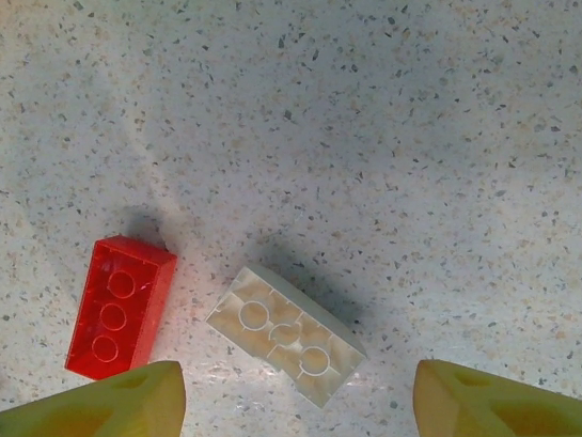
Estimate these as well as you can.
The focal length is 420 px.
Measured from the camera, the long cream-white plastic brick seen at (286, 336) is 6.9in away.
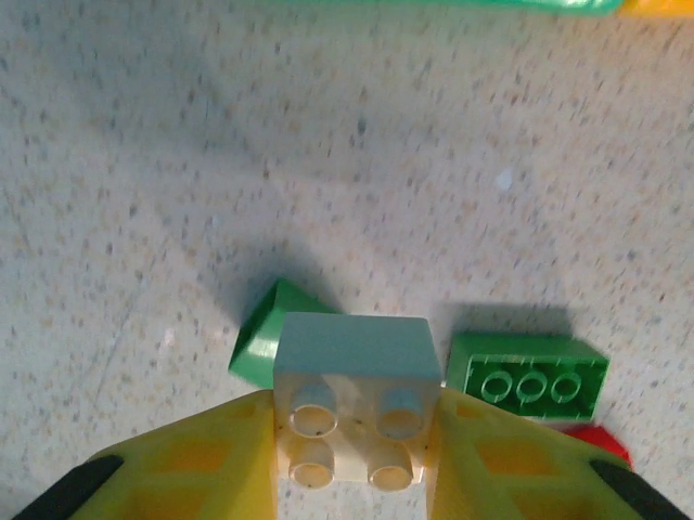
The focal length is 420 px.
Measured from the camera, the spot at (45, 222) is 6.4in away.
